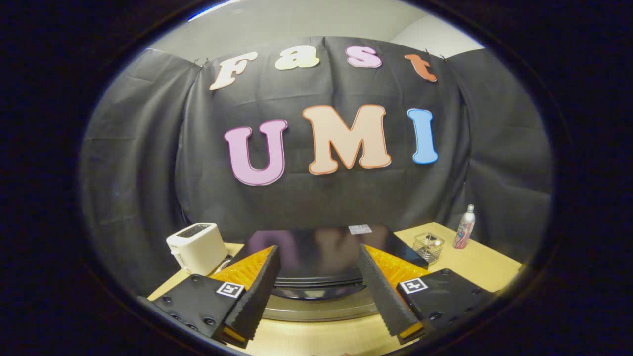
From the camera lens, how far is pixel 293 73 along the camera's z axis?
599mm

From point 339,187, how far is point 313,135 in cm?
27.0

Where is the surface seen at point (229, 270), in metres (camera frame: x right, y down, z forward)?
(-0.065, 0.071, 0.086)

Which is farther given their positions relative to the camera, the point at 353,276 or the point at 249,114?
the point at 249,114

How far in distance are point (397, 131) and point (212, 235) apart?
0.89 m

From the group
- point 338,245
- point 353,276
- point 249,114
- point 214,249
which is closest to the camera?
point 353,276

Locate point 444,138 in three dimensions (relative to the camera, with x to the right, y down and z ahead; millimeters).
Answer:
(664, -284, 637)

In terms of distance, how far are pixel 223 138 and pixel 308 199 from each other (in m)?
0.53

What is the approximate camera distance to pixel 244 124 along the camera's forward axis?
0.64 m

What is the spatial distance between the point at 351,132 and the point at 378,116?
15.7 cm

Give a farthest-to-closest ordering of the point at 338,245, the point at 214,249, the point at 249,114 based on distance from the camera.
the point at 249,114 → the point at 214,249 → the point at 338,245

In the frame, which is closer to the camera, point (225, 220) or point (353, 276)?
point (353, 276)

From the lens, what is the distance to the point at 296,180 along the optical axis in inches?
26.22

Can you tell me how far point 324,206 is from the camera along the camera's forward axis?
0.68m

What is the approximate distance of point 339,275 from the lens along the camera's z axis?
19.6cm

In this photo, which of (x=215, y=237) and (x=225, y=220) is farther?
(x=225, y=220)

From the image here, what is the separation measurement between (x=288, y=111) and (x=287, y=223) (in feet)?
1.86

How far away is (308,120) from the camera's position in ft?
2.04

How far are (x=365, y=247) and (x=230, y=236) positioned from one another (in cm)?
79.6

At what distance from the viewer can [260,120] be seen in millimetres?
631

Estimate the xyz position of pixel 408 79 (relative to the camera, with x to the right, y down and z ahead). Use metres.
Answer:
(0.477, -0.649, 0.585)

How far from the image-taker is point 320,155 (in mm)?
640

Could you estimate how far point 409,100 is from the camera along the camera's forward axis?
60.8 cm
